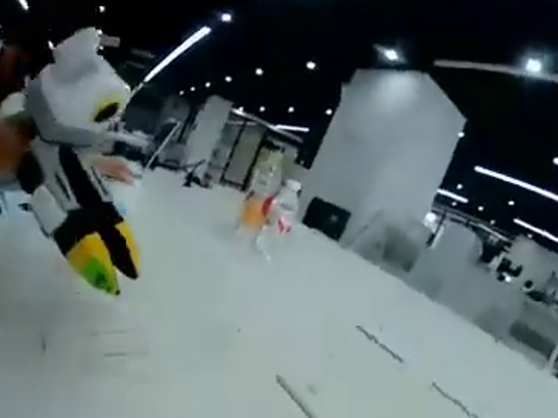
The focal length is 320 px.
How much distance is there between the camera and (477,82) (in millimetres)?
2868

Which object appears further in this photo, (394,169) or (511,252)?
(511,252)

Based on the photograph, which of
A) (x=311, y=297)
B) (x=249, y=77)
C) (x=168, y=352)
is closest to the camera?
(x=168, y=352)

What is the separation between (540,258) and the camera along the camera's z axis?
14.193 feet

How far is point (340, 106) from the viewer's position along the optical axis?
335.7cm

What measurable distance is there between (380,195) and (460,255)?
92.3 cm

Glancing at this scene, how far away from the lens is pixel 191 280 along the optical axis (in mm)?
429

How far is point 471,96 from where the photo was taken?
3.153 metres

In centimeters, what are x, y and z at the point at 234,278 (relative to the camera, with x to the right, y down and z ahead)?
(-7.1, 10.7, 49.4)

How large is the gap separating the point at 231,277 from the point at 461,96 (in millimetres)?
3842

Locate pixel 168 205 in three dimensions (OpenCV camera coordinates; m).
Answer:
(-0.299, -0.019, 0.843)

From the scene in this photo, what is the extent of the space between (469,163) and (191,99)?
490.9 centimetres

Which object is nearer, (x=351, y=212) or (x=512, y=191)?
(x=351, y=212)

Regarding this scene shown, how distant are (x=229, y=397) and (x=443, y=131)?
3431 millimetres

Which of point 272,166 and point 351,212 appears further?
point 351,212

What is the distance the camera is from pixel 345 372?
0.322 m

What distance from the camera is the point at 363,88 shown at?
3194mm

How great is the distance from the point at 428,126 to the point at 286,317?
303.0 centimetres

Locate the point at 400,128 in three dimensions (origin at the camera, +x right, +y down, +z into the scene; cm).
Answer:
(107.6, -77.7, 276.9)

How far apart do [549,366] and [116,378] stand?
2234 mm

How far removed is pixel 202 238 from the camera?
2.132 feet

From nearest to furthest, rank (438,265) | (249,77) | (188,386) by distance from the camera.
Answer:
(188,386) < (438,265) < (249,77)

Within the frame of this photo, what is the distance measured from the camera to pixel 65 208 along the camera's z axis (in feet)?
0.643
